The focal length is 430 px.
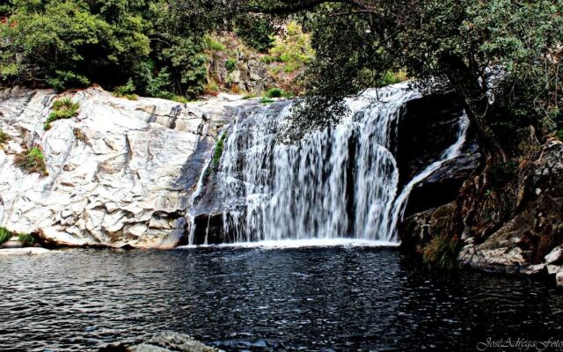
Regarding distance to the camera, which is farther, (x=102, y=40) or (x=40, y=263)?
(x=102, y=40)

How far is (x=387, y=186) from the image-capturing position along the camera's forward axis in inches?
717

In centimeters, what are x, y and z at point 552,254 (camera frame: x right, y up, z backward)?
(602, -175, -950)

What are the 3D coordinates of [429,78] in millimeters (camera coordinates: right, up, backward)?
(4425, 2902, -12773)

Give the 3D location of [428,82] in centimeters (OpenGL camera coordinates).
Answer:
(456, 290, -1323)

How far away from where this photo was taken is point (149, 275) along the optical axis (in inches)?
483

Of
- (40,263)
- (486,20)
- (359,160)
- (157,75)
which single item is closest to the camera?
(486,20)

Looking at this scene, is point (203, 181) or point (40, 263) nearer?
point (40, 263)

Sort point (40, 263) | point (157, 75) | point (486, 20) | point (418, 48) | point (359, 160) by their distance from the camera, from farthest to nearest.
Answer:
point (157, 75)
point (359, 160)
point (40, 263)
point (418, 48)
point (486, 20)

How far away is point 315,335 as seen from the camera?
268 inches

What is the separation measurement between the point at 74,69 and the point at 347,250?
68.3 feet

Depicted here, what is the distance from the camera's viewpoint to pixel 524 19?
757cm

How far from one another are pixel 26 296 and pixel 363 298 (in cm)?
799

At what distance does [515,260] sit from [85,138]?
21011mm

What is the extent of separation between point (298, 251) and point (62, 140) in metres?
15.8

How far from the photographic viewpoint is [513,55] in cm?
757

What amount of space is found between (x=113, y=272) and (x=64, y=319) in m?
5.08

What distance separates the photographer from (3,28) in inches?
1008

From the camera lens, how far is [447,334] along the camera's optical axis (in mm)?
6559

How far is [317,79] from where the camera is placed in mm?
13594

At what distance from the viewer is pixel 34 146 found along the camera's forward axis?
23.9 metres

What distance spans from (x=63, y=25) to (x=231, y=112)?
10.8 meters

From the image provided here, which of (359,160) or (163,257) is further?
(359,160)
